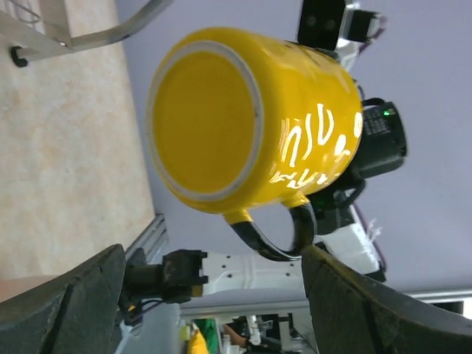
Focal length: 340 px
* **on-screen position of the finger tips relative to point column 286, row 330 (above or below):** Above.
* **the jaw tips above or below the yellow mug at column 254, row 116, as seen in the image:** Below.
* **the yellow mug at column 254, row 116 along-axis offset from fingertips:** 0.029 metres.
